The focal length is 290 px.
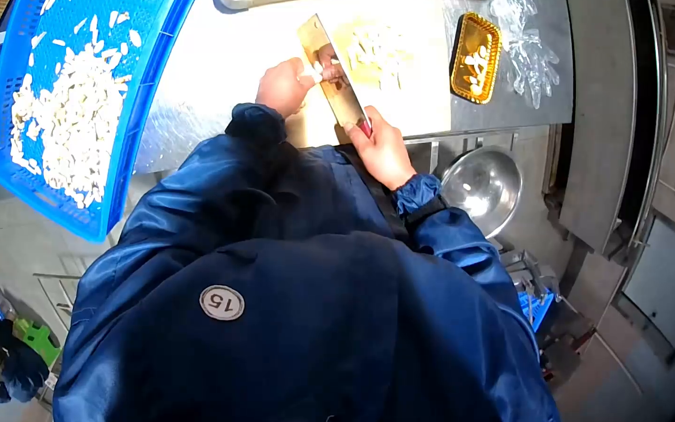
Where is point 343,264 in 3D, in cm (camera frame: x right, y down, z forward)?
(0.5, 4.1, 22.3)

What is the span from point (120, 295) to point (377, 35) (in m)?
0.534

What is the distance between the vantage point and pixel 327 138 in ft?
1.738

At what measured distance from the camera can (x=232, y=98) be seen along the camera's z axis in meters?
0.479

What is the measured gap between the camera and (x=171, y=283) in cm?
17.7

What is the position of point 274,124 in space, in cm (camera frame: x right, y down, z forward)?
(-8.2, -11.2, 36.2)

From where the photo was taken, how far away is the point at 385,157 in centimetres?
41.3

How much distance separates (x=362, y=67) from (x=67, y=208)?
27.21 inches

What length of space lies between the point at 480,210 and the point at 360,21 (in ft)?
2.583

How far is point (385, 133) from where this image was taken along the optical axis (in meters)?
0.416

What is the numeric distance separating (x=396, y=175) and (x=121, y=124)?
0.445m

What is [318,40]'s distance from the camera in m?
0.446

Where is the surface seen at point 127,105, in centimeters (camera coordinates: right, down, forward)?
(-33.1, -16.1, 34.9)

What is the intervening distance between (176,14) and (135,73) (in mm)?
135

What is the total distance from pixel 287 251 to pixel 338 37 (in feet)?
1.367

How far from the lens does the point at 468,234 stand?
0.368 metres

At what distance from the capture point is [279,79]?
1.278 feet

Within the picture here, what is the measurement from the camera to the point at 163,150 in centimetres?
48.8
